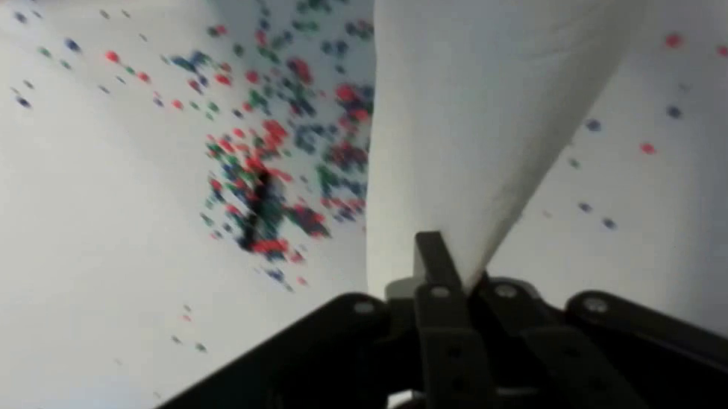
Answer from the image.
Would you say the spot at pixel column 356, row 62 or the sheet located at column 463, row 83 is farther from the camera?
A) the sheet located at column 463, row 83
B) the spot at pixel column 356, row 62
B)
I want to know how far the spot at pixel column 315, row 83 is from the camera.
A) 393 millimetres
B) 788 millimetres
A)
Would the spot at pixel column 69, row 406 be farther from the viewpoint than the spot at pixel column 469, row 161?
A) Yes
B) No
A)
